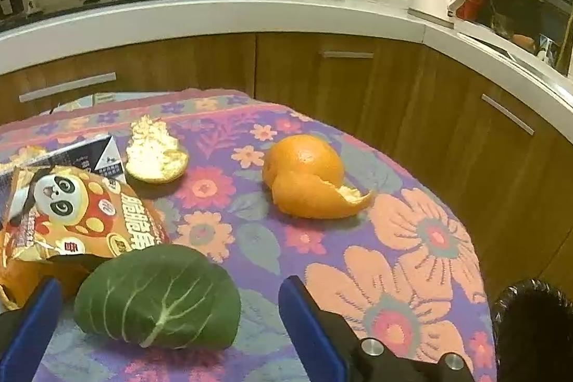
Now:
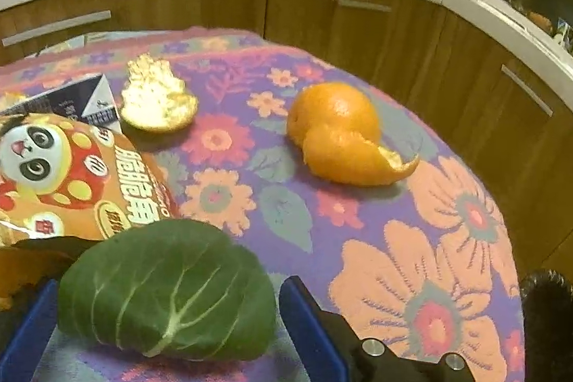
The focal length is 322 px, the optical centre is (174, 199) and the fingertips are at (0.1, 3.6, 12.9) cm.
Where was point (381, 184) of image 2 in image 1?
[341, 217]
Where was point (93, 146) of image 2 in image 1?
[104, 192]
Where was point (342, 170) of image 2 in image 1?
[305, 207]
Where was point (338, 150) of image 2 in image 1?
[301, 191]
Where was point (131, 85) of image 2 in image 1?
[134, 144]
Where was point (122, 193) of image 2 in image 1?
[127, 228]
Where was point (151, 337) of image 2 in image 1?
[148, 326]
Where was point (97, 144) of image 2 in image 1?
[107, 191]
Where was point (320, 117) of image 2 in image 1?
[286, 165]
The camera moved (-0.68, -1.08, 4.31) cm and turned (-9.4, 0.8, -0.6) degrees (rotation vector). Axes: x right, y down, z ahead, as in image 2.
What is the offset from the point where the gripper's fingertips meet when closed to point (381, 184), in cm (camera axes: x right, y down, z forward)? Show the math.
Match in image 1: (341, 217)
Lens distortion: too large to triangulate
Depth ≈ 15.5 cm
Right of the camera ≈ 11.8 cm
Down from the camera ≈ -0.9 cm
Offset = (right, down, depth) − fingertips = (11.8, -0.9, 15.5) − (0.1, 3.6, 12.9) = (11.7, -4.5, 2.6) cm
Would closing now pinch that exact spot? no
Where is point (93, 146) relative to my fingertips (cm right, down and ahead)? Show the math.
Match in image 1: (104, 192)
Lens distortion: small
With the camera's turn undone = (104, 192) rotated by (9.4, -0.8, 0.6) degrees = (98, 138)
Shift in y = 138 − 146 = -8 px, too small to triangulate
Depth ≈ 14.4 cm
Right of the camera ≈ -3.7 cm
Down from the camera ≈ -2.5 cm
Offset = (right, down, depth) − fingertips = (-3.7, -2.5, 14.4) − (0.1, 3.6, 12.9) = (-3.8, -6.1, 1.5) cm
Would closing now pinch that exact spot? no
